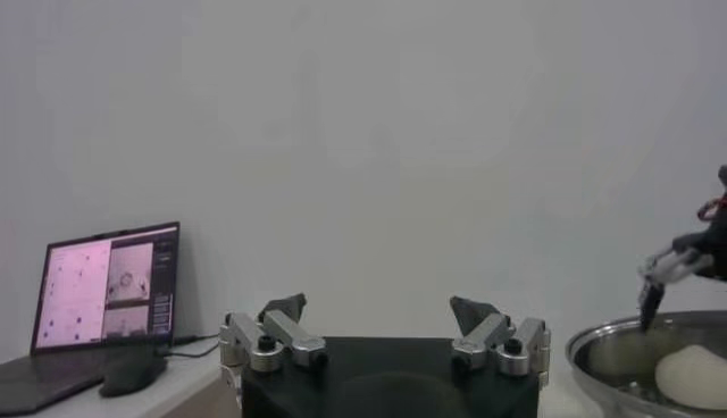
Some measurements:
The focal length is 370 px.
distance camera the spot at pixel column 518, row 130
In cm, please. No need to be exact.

I'd say 65 cm.

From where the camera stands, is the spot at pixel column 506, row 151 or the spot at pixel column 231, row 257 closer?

Going with the spot at pixel column 506, row 151.

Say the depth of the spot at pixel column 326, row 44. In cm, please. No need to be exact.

Roughly 76 cm.

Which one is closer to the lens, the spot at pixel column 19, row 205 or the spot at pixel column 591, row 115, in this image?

The spot at pixel column 591, row 115 is closer to the camera.

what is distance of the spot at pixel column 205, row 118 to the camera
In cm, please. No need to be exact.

About 84 cm.

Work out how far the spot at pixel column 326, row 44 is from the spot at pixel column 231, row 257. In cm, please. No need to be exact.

I'd say 49 cm.

